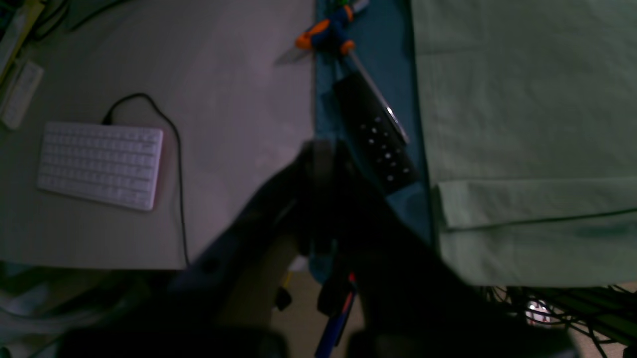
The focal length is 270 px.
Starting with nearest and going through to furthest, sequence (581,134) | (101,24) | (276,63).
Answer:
(581,134) → (276,63) → (101,24)

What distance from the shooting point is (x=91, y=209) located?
0.453 m

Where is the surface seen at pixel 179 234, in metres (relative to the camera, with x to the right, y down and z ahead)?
(-0.206, 0.075, 0.386)

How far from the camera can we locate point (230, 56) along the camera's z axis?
1.338ft

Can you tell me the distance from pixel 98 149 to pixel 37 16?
41.1 centimetres

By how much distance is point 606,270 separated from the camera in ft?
0.766

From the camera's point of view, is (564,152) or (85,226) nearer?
(564,152)

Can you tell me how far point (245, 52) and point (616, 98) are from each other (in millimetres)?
437

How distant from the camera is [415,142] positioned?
1.003ft

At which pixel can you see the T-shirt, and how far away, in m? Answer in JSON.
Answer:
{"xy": [522, 124], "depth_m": 0.273}

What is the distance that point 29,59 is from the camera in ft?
1.854

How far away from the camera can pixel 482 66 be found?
294 mm

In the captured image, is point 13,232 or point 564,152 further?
point 13,232

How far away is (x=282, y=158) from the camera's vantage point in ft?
1.155

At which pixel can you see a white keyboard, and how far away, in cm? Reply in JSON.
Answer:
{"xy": [99, 164], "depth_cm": 43.3}

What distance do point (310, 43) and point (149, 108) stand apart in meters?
0.295

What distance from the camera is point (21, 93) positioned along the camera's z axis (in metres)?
0.541

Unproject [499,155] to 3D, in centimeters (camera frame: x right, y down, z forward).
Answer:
(17.9, -2.7, 27.4)

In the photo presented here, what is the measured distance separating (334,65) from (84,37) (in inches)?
21.71
